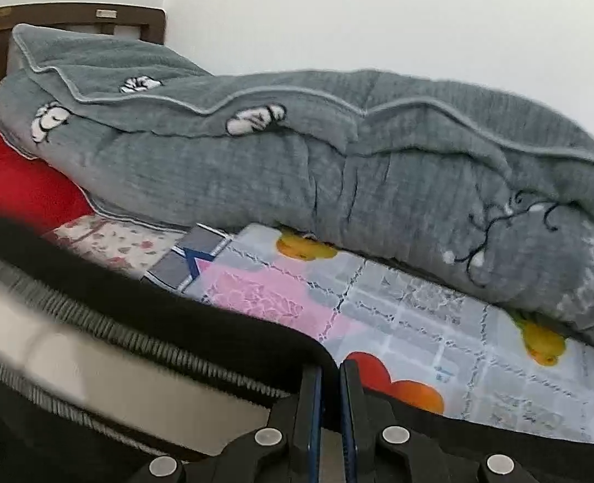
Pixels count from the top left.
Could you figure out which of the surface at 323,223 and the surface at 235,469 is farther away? The surface at 323,223, by depth.
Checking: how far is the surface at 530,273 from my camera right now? It's 24.5cm away.
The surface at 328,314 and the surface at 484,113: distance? Approximately 25.7cm.
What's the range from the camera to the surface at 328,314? Maybe 26.0cm.
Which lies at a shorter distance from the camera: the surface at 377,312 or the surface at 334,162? It's the surface at 377,312.
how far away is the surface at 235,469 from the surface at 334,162 Just about 31.3cm.
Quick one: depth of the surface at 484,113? Roughly 29.5cm from the viewpoint.
